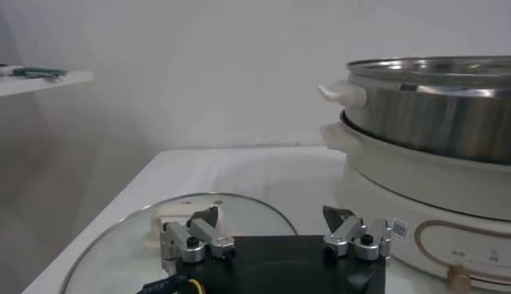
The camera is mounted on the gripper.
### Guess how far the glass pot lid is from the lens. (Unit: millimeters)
334 mm

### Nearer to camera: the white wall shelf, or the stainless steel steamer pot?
the stainless steel steamer pot

